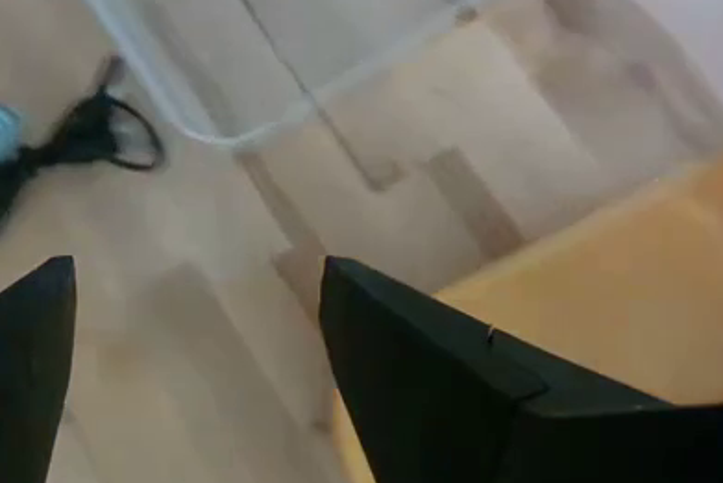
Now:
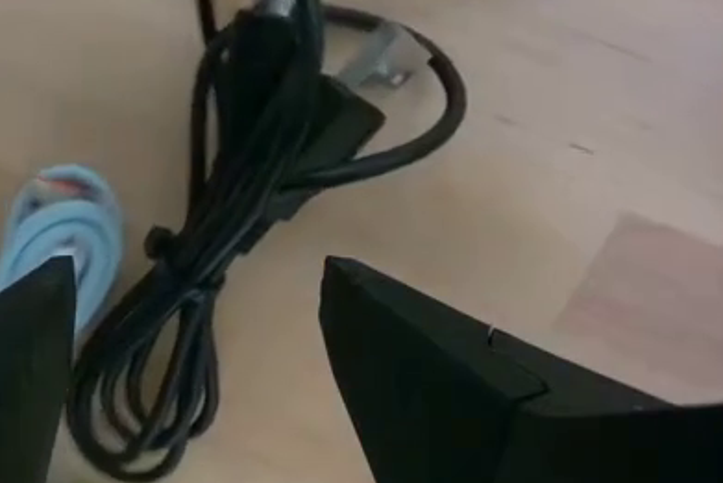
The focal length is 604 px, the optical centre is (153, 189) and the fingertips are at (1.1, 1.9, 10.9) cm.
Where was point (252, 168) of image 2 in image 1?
[76, 139]
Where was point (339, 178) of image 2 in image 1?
[106, 158]
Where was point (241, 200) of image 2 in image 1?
[66, 152]
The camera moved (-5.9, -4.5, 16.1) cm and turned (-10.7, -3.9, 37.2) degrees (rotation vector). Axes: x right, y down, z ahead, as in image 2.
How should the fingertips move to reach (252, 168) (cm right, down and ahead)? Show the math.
In image 1: (76, 139)
Lens distortion: small
Corrected for the turn = (76, 139) rotated by (10.7, 3.9, -37.2) degrees = (63, 77)
Shift in x = 63 − 252 = -189 px
Pixels from centre = 63 − 153 = -90 px
Depth = (focal length × move right − pixels from centre × move ahead) ÷ shift = (604 × (-5.9) − (-90) × 16.1) ÷ (-189) = (-3563.6 − (-1449)) ÷ (-189) = -2114.6 ÷ (-189) = 11.2 cm
Right of the camera = (x − centre x) × depth ÷ focal length = (252 − 153) × 11.2 ÷ 604 = 1.8 cm
Down from the camera = (y − centre y) × depth ÷ focal length = (168 − 189) × 11.2 ÷ 604 = -0.4 cm
Offset = (right, down, depth) − fingertips = (1.8, -0.4, 11.2) − (1.1, 1.9, 10.9) = (0.7, -2.3, 0.3) cm
Between the fingers? no
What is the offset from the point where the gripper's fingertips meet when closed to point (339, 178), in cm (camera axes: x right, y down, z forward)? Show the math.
In image 1: (106, 158)
Lens distortion: small
Corrected for the turn = (106, 158) rotated by (10.7, 3.9, -37.2) degrees = (99, 74)
Shift in x = 99 − 339 = -240 px
Pixels from centre = 99 − 153 = -54 px
Depth = (focal length × move right − pixels from centre × move ahead) ÷ shift = (604 × (-5.9) − (-54) × 16.1) ÷ (-240) = (-3563.6 − (-869.4)) ÷ (-240) = -2694.2 ÷ (-240) = 11.2 cm
Right of the camera = (x − centre x) × depth ÷ focal length = (339 − 153) × 11.2 ÷ 604 = 3.4 cm
Down from the camera = (y − centre y) × depth ÷ focal length = (178 − 189) × 11.2 ÷ 604 = -0.2 cm
Offset = (right, down, depth) − fingertips = (3.4, -0.2, 11.2) − (1.1, 1.9, 10.9) = (2.3, -2.1, 0.3) cm
Between the fingers? no
